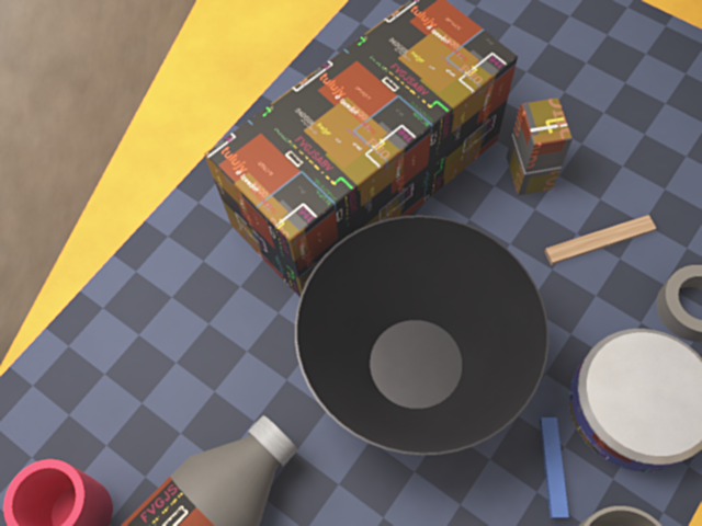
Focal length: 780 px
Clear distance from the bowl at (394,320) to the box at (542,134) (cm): 8 centimeters
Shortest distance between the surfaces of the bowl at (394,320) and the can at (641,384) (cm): 4 centimeters
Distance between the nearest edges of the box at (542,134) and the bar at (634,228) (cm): 4 centimeters
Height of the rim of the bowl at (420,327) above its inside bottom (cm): 7 centimeters
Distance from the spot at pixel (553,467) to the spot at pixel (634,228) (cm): 18 centimeters
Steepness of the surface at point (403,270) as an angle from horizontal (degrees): 58 deg
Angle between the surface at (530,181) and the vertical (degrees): 0 deg
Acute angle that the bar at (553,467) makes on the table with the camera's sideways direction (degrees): 89 deg
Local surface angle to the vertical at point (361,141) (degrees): 90 deg
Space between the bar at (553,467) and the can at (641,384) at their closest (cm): 1 centimeter
